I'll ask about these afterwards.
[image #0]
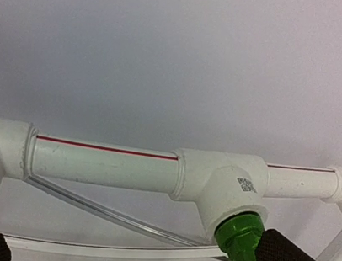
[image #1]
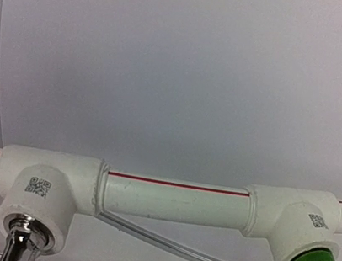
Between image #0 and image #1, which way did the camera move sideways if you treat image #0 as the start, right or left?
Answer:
left
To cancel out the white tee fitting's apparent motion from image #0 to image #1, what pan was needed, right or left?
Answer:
right
